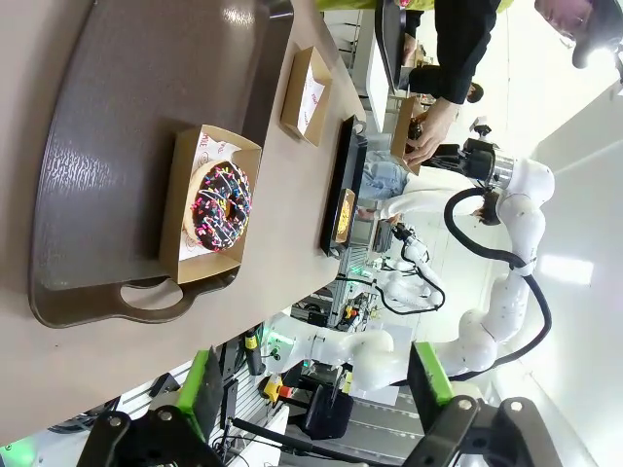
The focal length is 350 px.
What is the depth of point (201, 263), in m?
0.348
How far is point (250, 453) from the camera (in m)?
1.012
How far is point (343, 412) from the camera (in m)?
3.157
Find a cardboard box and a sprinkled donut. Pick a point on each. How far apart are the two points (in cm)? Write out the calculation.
Cardboard box: at (201, 267), depth ≈ 34.7 cm
Sprinkled donut: at (219, 197), depth ≈ 33.3 cm
Offset across the image ≈ 7.3 cm
Depth offset = 34.7 - 33.3 = 1.4 cm
Distance = √(offset across the image² + depth offset²) = √(7.3² + 1.4²) = 7.4 cm
